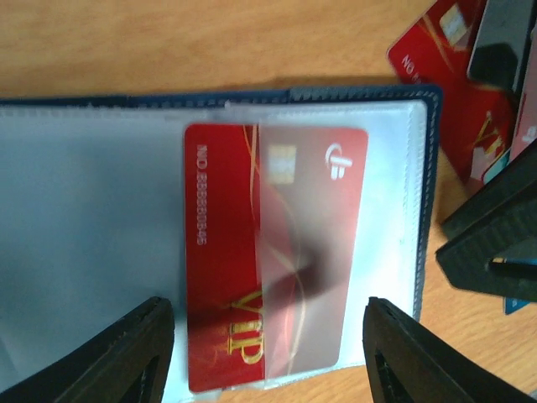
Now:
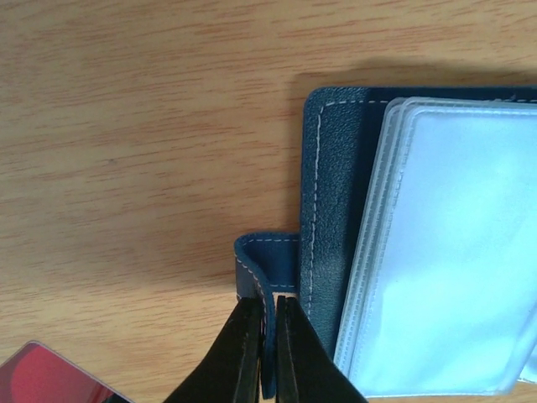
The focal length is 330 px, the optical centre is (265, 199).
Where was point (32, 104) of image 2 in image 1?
out of view
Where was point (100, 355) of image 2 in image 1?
out of view
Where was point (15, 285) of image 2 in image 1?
out of view
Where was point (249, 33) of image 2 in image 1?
out of view
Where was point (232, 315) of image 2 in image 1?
on the gripper
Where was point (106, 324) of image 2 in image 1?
out of view
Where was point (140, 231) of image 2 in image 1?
out of view
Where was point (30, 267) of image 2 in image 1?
out of view
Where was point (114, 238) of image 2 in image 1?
out of view
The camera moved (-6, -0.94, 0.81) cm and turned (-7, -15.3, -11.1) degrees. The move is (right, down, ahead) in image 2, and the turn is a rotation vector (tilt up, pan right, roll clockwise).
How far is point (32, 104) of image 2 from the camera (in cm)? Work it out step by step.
Same point in image 1: out of view, so can't triangulate
Estimated depth ~ 8.3 cm
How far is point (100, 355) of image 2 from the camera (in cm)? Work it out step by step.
Same point in image 1: out of view, so can't triangulate
Estimated depth ~ 11.9 cm
